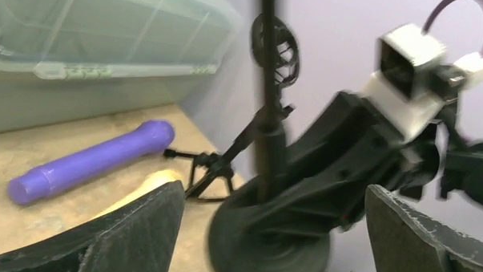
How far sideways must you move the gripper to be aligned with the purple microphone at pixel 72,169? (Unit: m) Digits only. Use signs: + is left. +0.219
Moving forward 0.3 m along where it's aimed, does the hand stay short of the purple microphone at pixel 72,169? no
